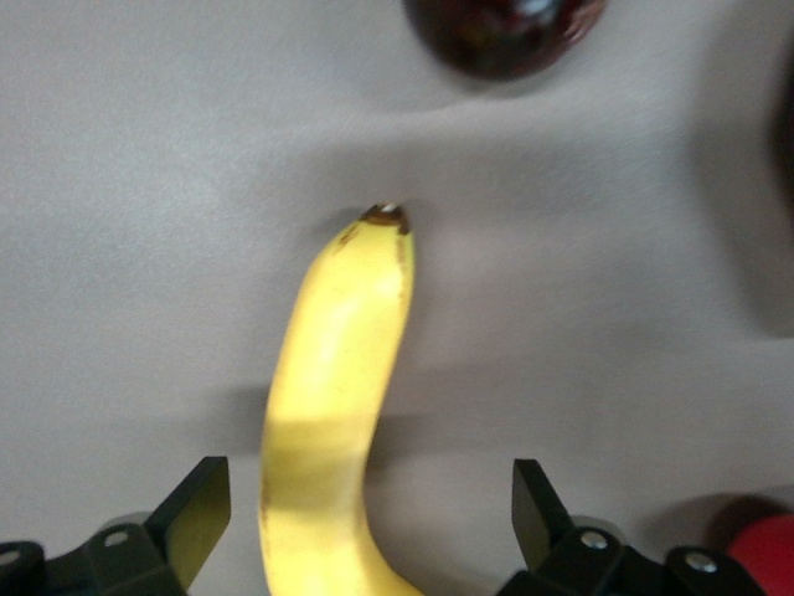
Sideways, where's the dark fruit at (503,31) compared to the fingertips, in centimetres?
right: 3.5
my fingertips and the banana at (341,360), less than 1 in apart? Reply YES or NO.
NO
